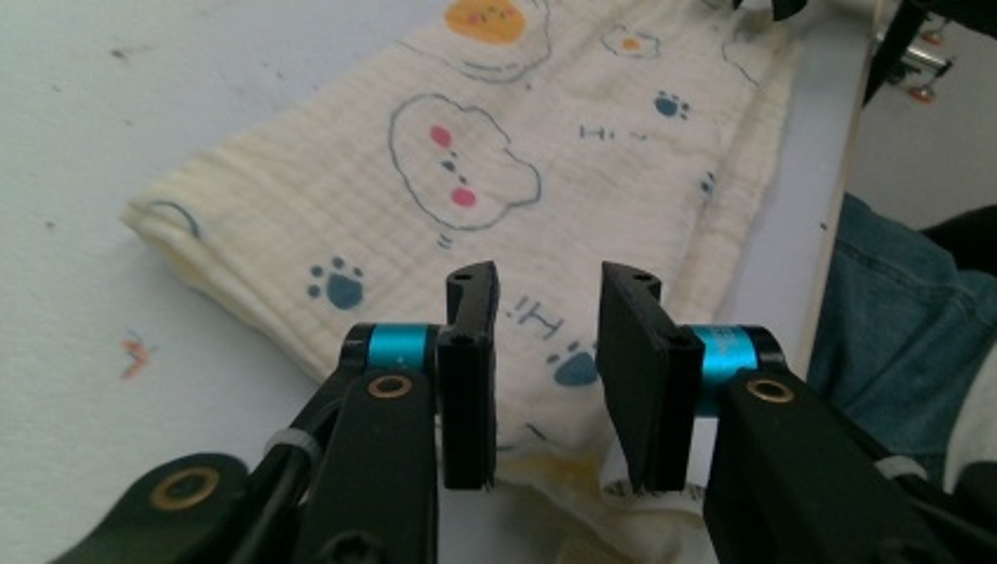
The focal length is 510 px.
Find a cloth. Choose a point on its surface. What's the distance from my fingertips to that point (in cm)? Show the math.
Where the fingertips would meet: pixel (542, 315), depth ≈ 11.4 cm
Cloth: pixel (544, 142), depth ≈ 19.6 cm
Ahead = object depth − fingertip depth = 19.6 − 11.4 = 8.2 cm
Right of the fingertips ≈ 0.8 cm
Down from the fingertips ≈ -6.1 cm
Straight-line distance = √(ahead² + right² + down²) = √(8.2² + 0.8² + (-6.1)²) = 10.3 cm
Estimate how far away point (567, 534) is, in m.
0.101
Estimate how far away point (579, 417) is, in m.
0.113
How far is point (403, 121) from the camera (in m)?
0.187
